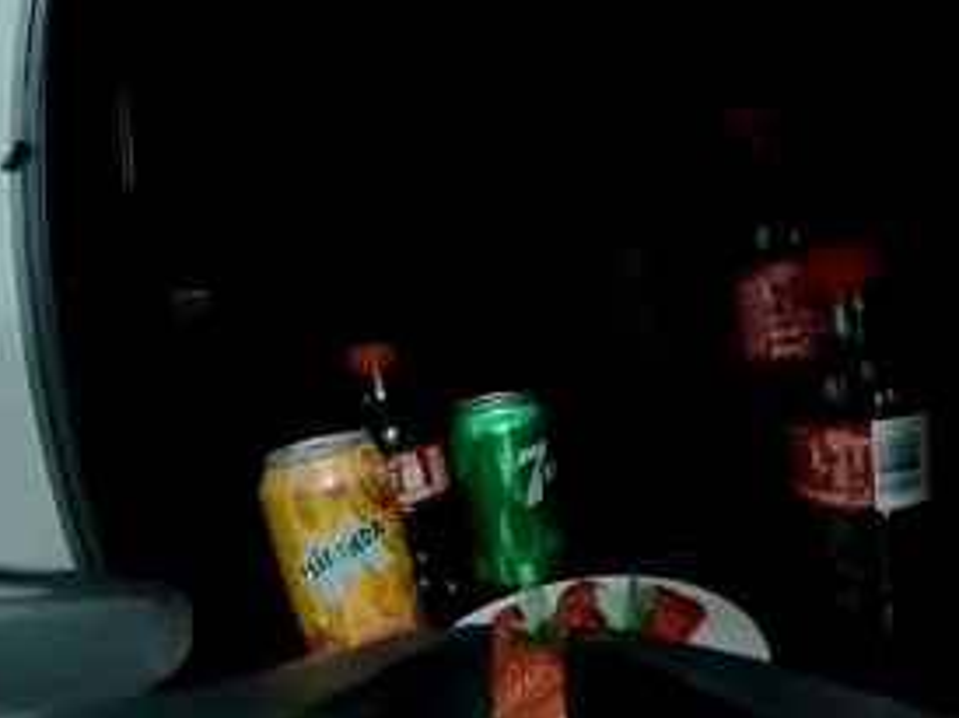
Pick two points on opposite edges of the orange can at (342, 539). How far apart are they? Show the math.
Real size ≈ 5.8 cm
Opposite edges: (277, 556), (399, 525)
Size in the image = √((399 − 277)² + (556 − 525)²) = 126 px
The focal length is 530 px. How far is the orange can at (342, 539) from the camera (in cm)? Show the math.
Depth = focal length × real size / size in the image = 530 × 5.8 / 126 = 24.4 cm
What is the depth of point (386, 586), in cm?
23.6
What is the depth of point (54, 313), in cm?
16.4
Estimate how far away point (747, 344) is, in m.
0.245
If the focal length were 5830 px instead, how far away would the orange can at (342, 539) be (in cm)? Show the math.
Depth = focal length × real size / size in the image = 5830 × 5.8 / 126 = 268.4 cm
